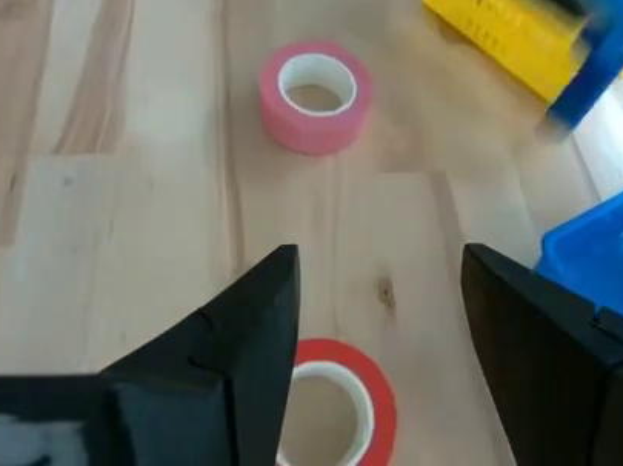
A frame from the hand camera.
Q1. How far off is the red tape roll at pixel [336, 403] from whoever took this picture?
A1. ~0.219 m

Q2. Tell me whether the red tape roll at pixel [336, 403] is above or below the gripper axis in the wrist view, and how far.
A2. 0.110 m down

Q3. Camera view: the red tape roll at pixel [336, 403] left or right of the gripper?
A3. left

